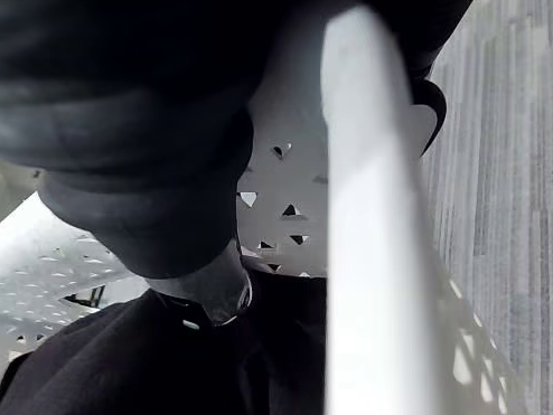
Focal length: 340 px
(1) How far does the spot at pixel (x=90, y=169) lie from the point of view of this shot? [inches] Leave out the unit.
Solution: 1.9
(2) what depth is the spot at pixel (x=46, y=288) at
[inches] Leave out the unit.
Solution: 5.7
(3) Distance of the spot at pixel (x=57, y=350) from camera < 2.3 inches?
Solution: No
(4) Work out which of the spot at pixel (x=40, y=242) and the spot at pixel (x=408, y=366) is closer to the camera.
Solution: spot at pixel (x=408, y=366)
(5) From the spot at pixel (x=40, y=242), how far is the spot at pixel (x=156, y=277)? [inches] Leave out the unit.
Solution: 3.3
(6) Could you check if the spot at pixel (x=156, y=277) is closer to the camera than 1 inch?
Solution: No
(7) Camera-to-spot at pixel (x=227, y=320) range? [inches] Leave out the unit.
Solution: 3.2
